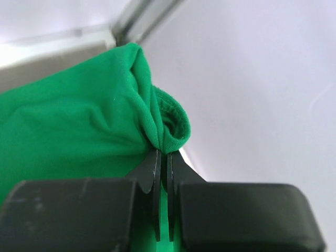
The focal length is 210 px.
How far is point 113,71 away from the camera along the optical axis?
13.7 centimetres

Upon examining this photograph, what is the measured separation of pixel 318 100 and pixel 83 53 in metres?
0.197

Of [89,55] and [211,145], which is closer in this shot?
[89,55]

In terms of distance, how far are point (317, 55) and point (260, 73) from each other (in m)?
0.038

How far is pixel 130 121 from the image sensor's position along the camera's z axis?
0.414 ft

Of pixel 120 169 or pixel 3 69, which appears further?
pixel 3 69

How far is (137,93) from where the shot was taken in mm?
127

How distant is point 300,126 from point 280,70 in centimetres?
4.7

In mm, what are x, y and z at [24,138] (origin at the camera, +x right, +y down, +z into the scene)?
(-93, 8, 131)

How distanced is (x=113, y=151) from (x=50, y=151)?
0.042 meters

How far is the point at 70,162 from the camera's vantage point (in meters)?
0.128

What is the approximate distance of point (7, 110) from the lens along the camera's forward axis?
0.450 ft

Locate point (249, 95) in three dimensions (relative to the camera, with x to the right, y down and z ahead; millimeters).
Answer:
(69, -26, 176)

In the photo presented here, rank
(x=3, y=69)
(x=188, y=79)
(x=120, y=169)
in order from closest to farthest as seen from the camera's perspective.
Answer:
1. (x=120, y=169)
2. (x=3, y=69)
3. (x=188, y=79)

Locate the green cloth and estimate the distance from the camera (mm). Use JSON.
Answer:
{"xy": [79, 126], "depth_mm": 133}

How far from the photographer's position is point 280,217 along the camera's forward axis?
1.21 inches

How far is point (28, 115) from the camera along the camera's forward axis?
0.433 ft

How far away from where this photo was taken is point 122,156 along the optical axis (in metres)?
0.127
